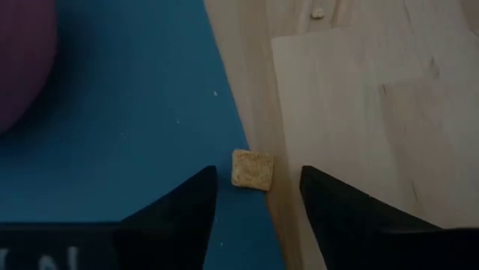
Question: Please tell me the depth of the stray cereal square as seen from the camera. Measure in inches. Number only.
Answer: 4.1

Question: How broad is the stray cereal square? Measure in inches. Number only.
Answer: 0.7

